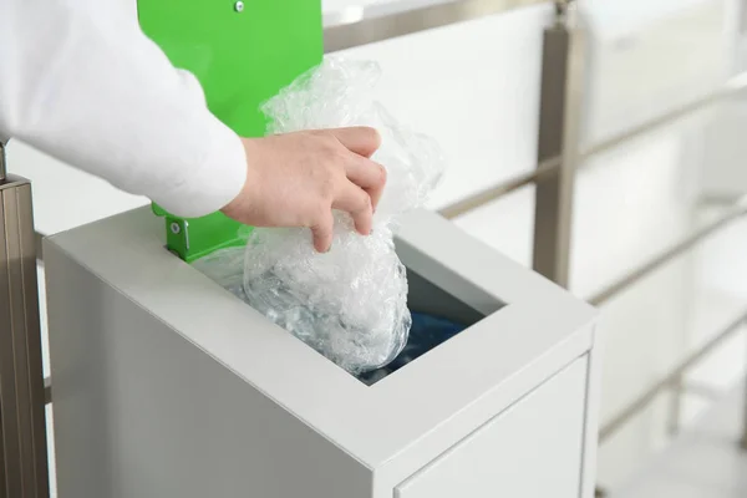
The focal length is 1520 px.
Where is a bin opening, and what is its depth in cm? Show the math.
Pixel: (420, 303)
Opposite edges: (196, 268), (497, 310)
Span in pixels = √((497 - 196)² + (310 - 268)²) = 304 px
Real span ≈ 28.5 cm
Depth = focal length · real span / span in pixels = 1520 · 28.5 / 304 = 142.5 cm
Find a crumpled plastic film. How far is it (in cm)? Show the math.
Pixel: (355, 262)
Opposite edges: (328, 356), (355, 62)
Span in pixels = √((355 - 328)² + (356 - 62)²) = 295 px
Real span ≈ 25.6 cm
Depth = focal length · real span / span in pixels = 1520 · 25.6 / 295 = 131.9 cm
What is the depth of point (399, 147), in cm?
134.1
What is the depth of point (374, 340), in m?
1.311
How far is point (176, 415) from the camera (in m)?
1.257
